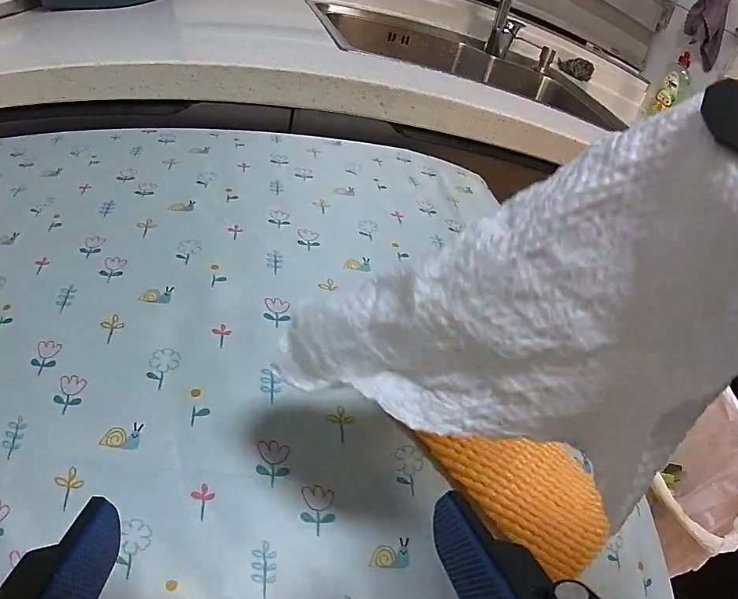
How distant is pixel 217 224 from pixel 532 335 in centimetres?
26.2

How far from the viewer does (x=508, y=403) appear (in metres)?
0.139

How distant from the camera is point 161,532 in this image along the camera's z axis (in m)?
0.172

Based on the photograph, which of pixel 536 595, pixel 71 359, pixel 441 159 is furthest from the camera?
pixel 441 159

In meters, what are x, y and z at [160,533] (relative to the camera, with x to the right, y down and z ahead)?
(-0.085, 0.098, 0.171)

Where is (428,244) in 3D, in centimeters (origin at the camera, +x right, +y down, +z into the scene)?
(4.7, -4.4, 37.7)

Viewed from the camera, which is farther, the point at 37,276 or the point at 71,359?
the point at 37,276

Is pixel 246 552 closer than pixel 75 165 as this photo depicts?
Yes

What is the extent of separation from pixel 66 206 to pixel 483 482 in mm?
341

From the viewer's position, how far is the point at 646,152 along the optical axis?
0.102m

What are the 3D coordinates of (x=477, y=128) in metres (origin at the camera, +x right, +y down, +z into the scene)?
(0.126, -0.192, 0.510)

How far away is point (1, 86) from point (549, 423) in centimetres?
52.9

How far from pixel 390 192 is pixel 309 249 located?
0.124 m

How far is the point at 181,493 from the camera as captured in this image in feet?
0.613

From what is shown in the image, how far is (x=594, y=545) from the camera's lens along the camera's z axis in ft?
0.662

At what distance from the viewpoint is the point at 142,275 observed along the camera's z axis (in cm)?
27.7

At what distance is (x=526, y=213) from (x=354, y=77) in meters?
0.389

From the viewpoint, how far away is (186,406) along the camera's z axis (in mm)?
220

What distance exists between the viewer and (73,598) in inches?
2.66

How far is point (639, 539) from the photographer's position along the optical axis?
0.765 ft

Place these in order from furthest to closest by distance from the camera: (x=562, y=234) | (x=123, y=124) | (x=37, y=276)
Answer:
(x=123, y=124), (x=37, y=276), (x=562, y=234)

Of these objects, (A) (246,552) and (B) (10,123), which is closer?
(A) (246,552)

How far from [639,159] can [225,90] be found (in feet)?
1.368
